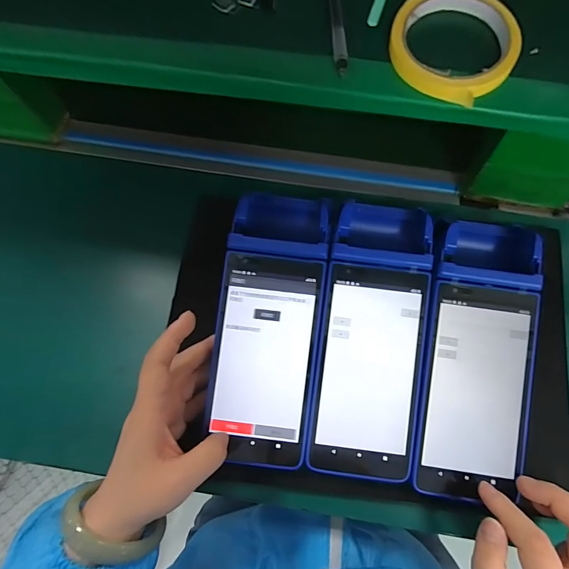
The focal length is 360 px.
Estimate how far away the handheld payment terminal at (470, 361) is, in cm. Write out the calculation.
Edges: (493, 224), (465, 499)
Actual size ≈ 22.5 cm
Size in pixels = √((493 - 465)² + (499 - 224)²) = 276 px
Depth = focal length · actual size / size in pixels = 360 · 22.5 / 276 = 29.3 cm
